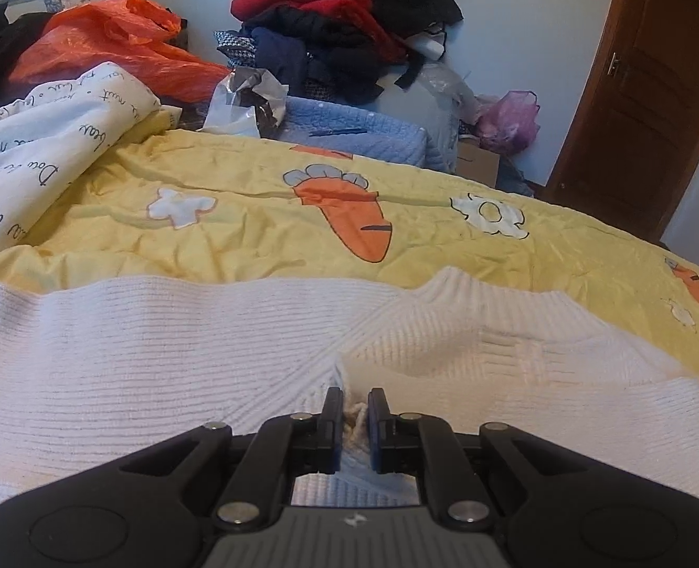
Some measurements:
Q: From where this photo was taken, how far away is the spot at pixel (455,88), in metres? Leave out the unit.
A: 1.516
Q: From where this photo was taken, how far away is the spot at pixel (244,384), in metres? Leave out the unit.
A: 0.203
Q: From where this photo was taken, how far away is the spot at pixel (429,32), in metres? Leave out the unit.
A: 1.459
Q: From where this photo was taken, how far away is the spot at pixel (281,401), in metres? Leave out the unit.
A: 0.199
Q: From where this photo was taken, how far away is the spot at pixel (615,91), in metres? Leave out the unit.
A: 1.612
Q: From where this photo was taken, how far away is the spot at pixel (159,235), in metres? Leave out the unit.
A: 0.291
